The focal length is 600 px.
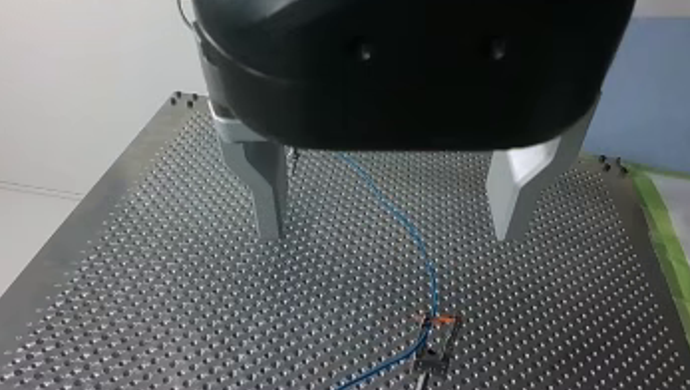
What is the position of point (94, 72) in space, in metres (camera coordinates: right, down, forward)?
(-0.685, -0.335, 1.660)

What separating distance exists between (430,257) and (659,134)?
622 millimetres

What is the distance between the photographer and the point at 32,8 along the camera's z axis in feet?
5.17

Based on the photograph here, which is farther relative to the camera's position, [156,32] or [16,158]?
[16,158]

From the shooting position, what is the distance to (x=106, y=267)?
71.9 centimetres

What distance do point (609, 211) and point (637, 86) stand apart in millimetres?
393

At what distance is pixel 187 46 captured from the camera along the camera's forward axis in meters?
1.58

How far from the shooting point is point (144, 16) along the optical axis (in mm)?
1550

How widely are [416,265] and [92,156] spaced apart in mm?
1357

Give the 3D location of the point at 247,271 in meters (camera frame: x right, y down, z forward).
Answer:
(-0.119, 0.094, 0.739)

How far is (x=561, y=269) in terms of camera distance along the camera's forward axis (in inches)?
31.86

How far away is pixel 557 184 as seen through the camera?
0.99m

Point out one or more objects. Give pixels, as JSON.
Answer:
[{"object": "cable", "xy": [406, 227]}, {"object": "post", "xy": [434, 331]}]

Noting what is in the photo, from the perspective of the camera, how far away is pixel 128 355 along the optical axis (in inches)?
24.37

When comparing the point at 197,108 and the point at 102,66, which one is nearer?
the point at 197,108

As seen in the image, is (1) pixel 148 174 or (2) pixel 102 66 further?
(2) pixel 102 66

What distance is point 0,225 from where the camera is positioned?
1782mm

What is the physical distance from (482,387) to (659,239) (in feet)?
1.41
